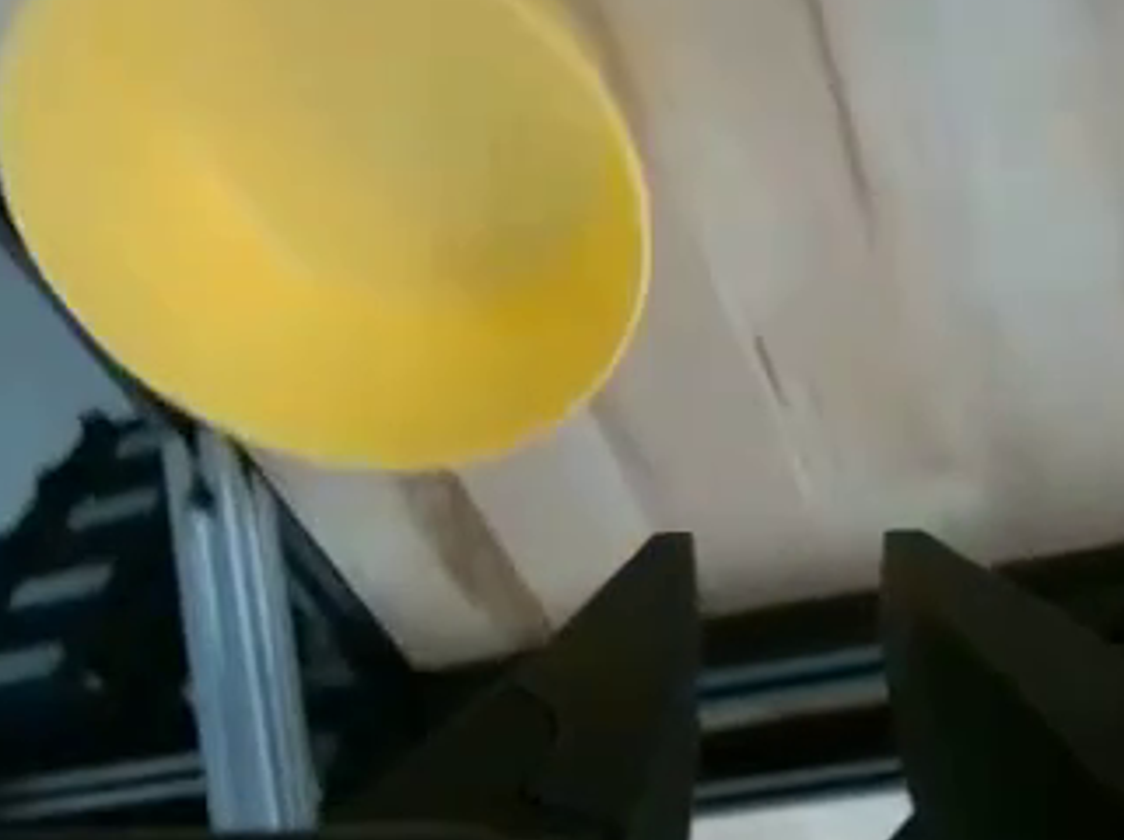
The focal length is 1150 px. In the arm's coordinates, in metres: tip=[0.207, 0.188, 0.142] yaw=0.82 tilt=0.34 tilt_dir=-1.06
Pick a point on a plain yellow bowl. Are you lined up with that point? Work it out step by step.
Plain yellow bowl: at (327, 190)
Going straight down, the gripper lands at: (843, 19)
Error right in the image ≈ -0.108 m
Error up in the image ≈ -0.038 m
Image right, in the arm's axes = (cos(yaw), sin(yaw)) = (cos(0.82), sin(0.82)) = (0.682, 0.731)
Image up, in the arm's axes = (-sin(yaw), cos(yaw)) = (-0.731, 0.682)
Move = error right × image right + error up × image up = -0.108 × (0.682, 0.731) + (-0.038) × (-0.731, 0.682) = (-0.046, -0.105) m
Target = tip + move = (0.207, 0.188) + (-0.046, -0.105) = (0.161, 0.083) m
Distance to move = √((-0.046)² + (-0.105)²) = 0.115 m
Lined up (within 0.02 m)? 0.115 ≥ 0.02, so no
